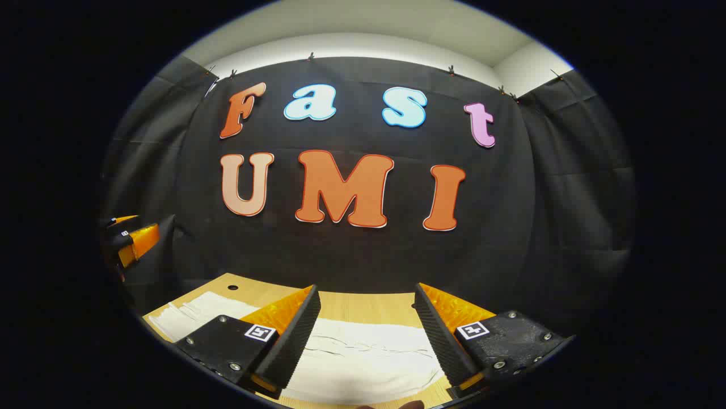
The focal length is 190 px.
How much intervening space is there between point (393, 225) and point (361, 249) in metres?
0.165

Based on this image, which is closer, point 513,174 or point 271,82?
point 271,82

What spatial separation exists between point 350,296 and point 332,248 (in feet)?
0.874

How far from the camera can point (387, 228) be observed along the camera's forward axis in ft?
2.260

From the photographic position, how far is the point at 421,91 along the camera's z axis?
62.3 centimetres

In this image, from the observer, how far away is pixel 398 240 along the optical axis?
69.9 cm

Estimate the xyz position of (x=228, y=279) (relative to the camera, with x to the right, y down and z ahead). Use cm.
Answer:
(-65.4, 38.6, 62.9)

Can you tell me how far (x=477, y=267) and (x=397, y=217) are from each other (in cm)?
55.6

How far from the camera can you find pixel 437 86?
2.032 feet

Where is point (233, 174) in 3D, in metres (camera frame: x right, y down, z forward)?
(-0.551, -0.165, 0.613)

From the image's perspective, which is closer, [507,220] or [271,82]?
[271,82]

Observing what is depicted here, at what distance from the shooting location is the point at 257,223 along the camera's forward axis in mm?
657

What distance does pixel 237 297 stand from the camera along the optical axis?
0.509 metres

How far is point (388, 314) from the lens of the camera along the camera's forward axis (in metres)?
0.572

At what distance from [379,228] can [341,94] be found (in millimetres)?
645

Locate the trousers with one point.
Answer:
(363, 358)

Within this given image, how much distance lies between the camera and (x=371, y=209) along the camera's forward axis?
672 mm
